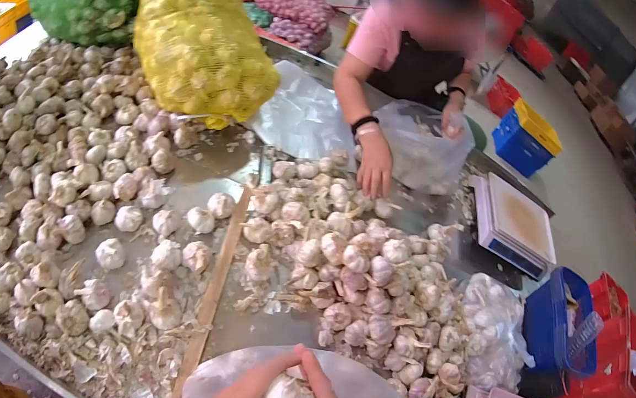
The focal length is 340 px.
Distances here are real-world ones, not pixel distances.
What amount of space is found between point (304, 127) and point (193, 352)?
66.4cm

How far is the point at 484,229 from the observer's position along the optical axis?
92.7 cm

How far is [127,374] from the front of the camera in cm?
46.5

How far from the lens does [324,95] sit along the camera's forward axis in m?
1.08

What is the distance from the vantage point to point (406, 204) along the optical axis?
985 millimetres

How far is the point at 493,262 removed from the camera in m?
0.98

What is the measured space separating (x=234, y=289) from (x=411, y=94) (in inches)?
30.43

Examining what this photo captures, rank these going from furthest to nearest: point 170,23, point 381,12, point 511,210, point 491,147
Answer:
1. point 491,147
2. point 511,210
3. point 381,12
4. point 170,23

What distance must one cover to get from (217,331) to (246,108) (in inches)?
20.19

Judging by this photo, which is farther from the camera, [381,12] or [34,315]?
[381,12]

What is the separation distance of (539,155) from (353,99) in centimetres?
273.3

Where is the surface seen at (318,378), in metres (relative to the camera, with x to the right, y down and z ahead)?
(0.005, 0.165, 0.284)

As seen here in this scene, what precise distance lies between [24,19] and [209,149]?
2.02 metres

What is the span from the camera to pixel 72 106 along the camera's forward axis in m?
0.70

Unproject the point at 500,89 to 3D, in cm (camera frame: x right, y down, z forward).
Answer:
(216.3, -131.9, 337.2)

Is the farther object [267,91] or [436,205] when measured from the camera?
[436,205]

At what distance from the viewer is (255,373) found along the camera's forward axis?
27.6 cm

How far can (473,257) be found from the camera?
37.79 inches

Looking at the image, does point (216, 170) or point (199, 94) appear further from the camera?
point (216, 170)

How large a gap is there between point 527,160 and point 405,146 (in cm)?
250.4

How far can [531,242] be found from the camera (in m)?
0.94

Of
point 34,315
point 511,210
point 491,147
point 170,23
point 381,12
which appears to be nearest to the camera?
point 34,315

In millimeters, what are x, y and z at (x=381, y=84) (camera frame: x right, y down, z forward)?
(210, -365, 1018)
